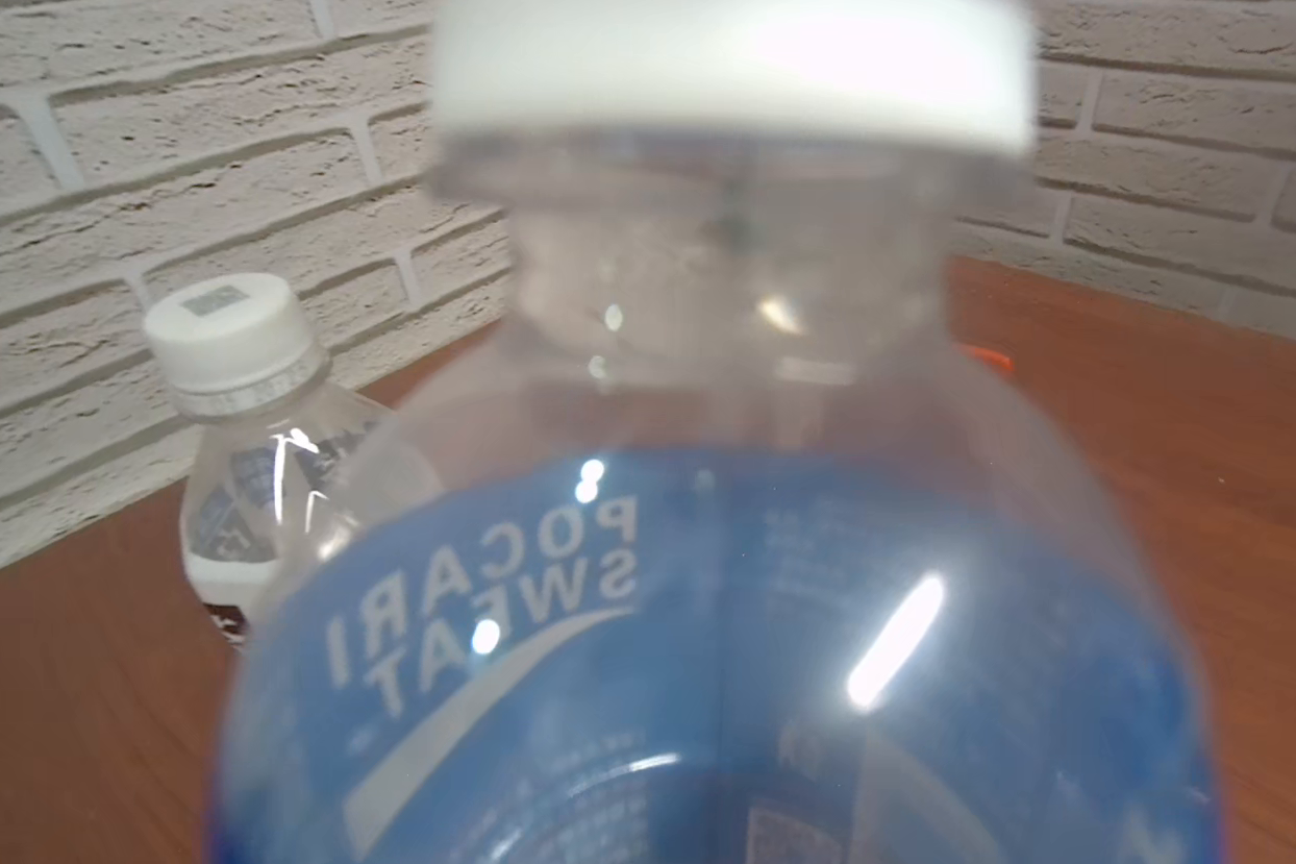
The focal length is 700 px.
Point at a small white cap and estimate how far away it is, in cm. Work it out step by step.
Location: (237, 350)
Opposite edges: (204, 280), (263, 404)
Apparent size = √((263 − 204)² + (404 − 280)²) = 137 px
Physical size ≈ 3.2 cm
Depth = focal length × physical size / apparent size = 700 × 3.2 / 137 = 16.4 cm
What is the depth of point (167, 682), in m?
0.354
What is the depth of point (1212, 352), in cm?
51.9
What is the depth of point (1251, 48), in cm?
50.0
